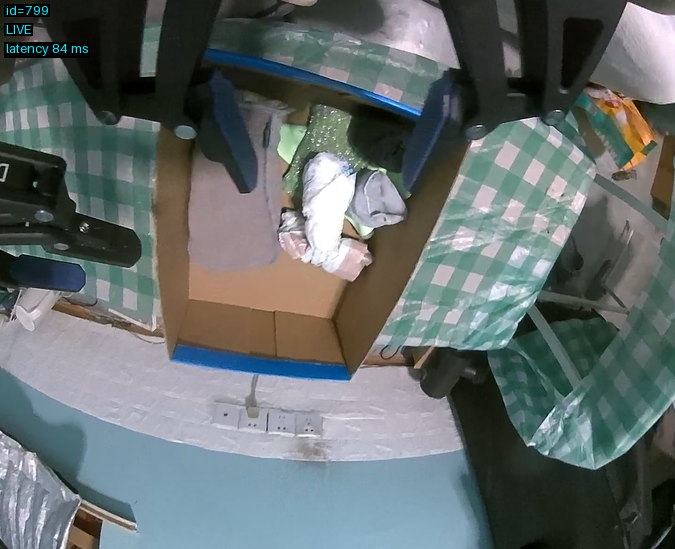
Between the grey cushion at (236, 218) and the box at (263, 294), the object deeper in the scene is the box.
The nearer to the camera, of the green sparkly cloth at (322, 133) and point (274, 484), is the green sparkly cloth at (322, 133).
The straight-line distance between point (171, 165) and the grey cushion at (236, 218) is 10 centimeters.
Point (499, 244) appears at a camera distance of 39 centimeters.
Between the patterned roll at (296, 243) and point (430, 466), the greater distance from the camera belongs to point (430, 466).
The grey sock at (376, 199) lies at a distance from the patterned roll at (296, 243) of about 9 centimeters.
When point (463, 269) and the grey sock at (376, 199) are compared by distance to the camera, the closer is the grey sock at (376, 199).
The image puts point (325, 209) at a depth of 26 centimeters.
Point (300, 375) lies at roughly 33 centimeters from the camera.
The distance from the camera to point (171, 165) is 19 centimeters.
